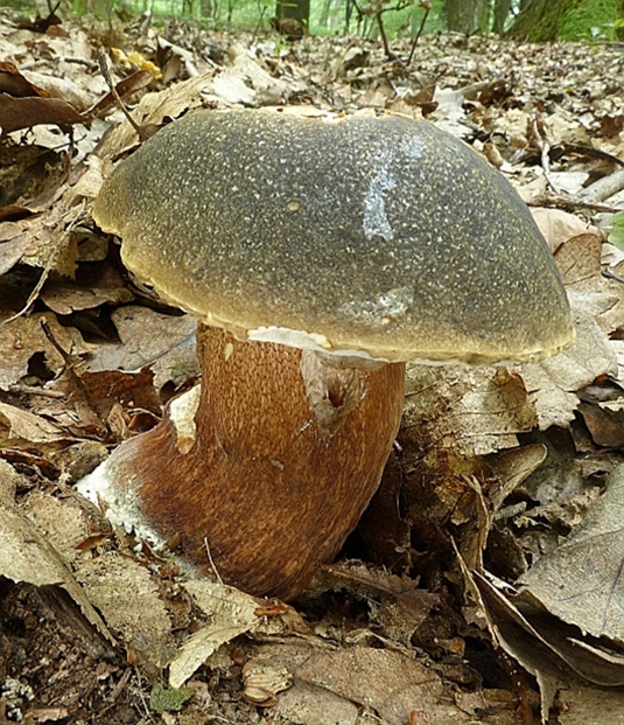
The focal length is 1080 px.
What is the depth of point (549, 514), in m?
0.32
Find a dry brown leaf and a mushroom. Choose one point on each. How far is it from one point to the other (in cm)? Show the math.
Dry brown leaf: at (128, 604), depth ≈ 24.8 cm
Mushroom: at (308, 320), depth ≈ 20.8 cm
Difference across the image ≈ 7.6 cm
Depth difference = 24.8 - 20.8 = 4.0 cm
Straight-line distance = √(difference across the image² + depth difference²) = √(7.6² + 4.0²) = 8.6 cm
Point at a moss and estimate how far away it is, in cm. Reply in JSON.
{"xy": [168, 698], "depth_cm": 23.0}
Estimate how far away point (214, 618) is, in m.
0.25
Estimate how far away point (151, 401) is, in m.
0.34
